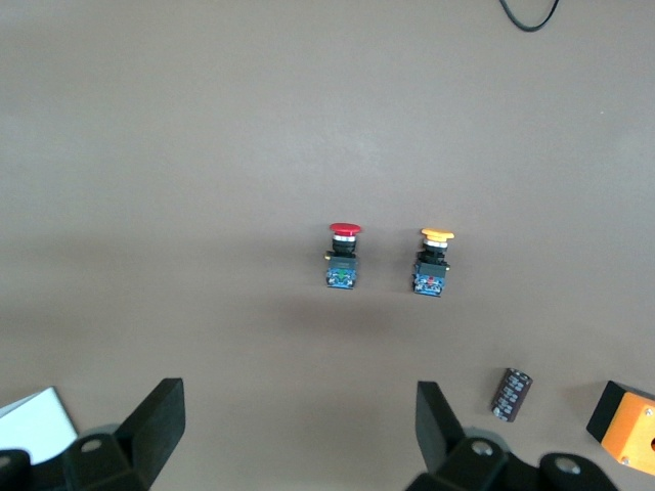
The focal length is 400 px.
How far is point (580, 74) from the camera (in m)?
0.461
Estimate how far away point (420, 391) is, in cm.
14.2
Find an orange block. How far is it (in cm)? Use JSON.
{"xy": [629, 425], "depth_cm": 46.5}
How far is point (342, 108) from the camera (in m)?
0.481
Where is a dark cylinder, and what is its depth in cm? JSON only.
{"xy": [512, 395], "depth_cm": 49.6}
